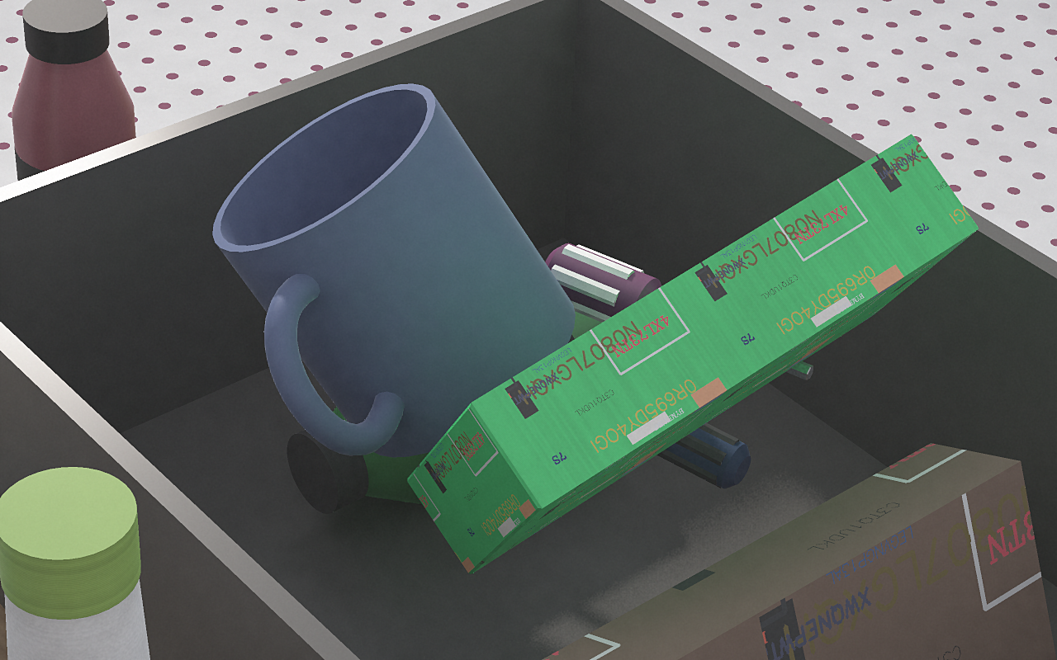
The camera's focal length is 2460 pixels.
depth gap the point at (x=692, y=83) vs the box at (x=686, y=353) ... 21 cm
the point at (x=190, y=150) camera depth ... 86 cm
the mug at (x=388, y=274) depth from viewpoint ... 76 cm
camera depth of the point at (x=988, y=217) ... 256 cm
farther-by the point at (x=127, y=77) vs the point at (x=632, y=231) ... 173 cm
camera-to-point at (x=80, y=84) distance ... 88 cm
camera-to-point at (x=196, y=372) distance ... 91 cm
